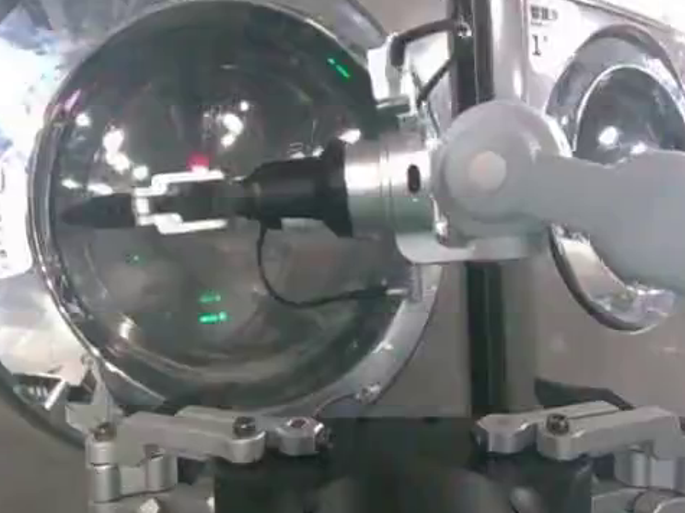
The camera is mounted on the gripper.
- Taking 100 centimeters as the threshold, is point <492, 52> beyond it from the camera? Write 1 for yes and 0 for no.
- 0
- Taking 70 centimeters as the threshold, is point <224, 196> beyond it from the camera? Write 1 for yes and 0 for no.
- 0
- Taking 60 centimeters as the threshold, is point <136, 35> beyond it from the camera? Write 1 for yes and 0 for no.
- 0
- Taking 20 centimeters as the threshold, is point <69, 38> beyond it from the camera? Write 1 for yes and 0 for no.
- 1
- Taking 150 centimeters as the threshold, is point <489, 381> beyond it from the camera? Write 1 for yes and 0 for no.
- 0
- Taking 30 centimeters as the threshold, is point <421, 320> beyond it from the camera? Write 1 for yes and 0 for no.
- 1
